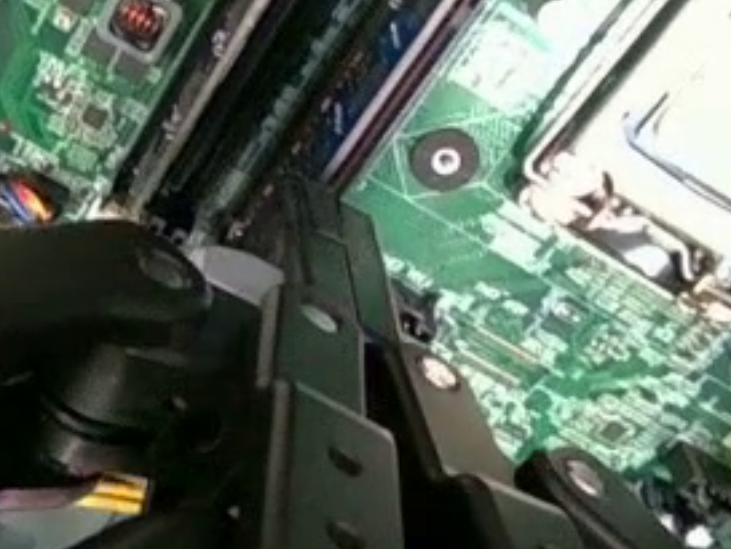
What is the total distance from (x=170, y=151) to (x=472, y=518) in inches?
3.59

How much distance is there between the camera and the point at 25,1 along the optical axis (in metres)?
0.175

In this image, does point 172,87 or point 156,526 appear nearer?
point 156,526

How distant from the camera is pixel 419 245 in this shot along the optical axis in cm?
20.2

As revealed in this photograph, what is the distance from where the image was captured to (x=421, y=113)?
189mm

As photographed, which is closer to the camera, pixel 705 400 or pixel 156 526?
pixel 156 526

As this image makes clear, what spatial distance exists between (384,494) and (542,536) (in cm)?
1.7

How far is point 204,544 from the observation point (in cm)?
8.6

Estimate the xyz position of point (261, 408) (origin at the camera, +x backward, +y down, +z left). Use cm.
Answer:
(-10.0, 1.3, 1.0)

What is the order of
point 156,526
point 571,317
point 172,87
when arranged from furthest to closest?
1. point 571,317
2. point 172,87
3. point 156,526

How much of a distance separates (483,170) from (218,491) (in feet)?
0.368

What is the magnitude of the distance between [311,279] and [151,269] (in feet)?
0.099

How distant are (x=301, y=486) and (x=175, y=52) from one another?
105 millimetres

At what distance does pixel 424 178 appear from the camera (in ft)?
0.638

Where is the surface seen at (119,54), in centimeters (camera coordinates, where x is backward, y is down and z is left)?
(-17.9, -3.8, 4.2)

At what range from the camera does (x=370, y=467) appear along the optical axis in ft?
0.321

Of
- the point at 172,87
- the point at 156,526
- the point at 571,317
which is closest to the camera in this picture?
the point at 156,526

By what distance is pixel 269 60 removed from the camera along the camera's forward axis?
177 mm

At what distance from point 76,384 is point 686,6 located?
0.119 m

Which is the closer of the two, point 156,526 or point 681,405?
point 156,526

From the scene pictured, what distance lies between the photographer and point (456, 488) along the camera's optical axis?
0.349 feet

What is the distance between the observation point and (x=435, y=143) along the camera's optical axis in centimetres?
19.1

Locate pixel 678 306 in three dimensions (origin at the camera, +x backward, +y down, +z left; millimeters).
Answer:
(-208, 6, -58)
